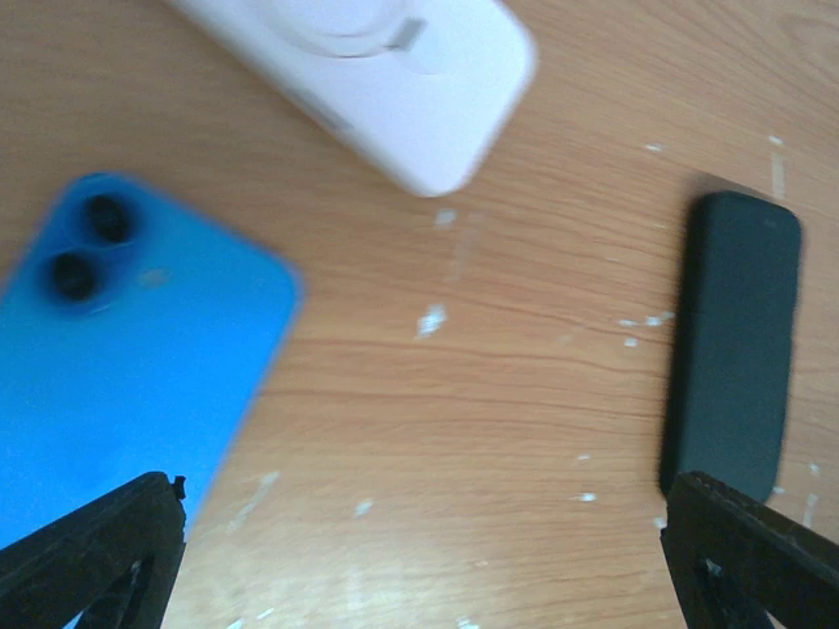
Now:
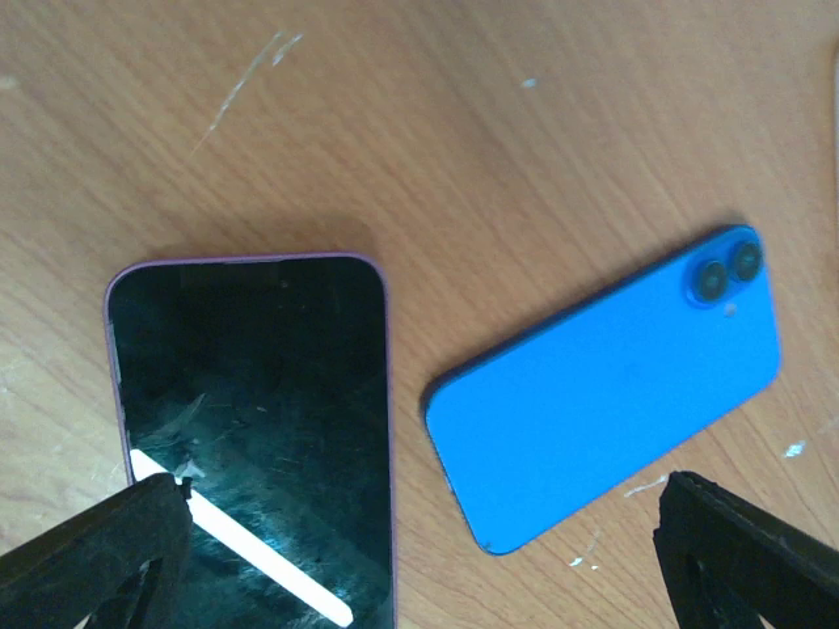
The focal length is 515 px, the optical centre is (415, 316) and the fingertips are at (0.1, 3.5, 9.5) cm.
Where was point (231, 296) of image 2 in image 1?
out of view
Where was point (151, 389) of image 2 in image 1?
out of view
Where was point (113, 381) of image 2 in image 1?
out of view
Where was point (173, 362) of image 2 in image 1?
out of view
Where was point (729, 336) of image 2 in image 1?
[184, 303]
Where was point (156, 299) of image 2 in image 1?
out of view
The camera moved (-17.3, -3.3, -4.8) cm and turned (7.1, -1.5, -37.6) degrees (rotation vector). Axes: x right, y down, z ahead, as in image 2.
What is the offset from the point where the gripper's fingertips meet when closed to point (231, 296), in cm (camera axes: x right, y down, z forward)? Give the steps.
In image 1: out of view, so can't triangulate
Depth by eye: about 13.2 cm
Right of the camera = (x - centre x) * depth / focal length = (231 - 415) * 13.2 / 515 = -4.7 cm
Down from the camera = (y - centre y) * depth / focal length = (296 - 316) * 13.2 / 515 = -0.5 cm
Offset = (right, down, depth) - fingertips = (-4.7, -0.5, 13.2) - (0.1, 3.5, 9.5) = (-4.8, -4.0, 3.7) cm
Would the fingertips close on that exact spot? no
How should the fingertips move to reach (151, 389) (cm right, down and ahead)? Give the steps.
In image 1: out of view, so can't triangulate
Depth by eye: about 13.0 cm
Right of the camera = (x - centre x) * depth / focal length = (151 - 415) * 13.0 / 515 = -6.7 cm
Down from the camera = (y - centre y) * depth / focal length = (389 - 316) * 13.0 / 515 = 1.8 cm
Offset = (right, down, depth) - fingertips = (-6.7, 1.8, 13.0) - (0.1, 3.5, 9.5) = (-6.8, -1.7, 3.5) cm
Would the fingertips close on that exact spot? no
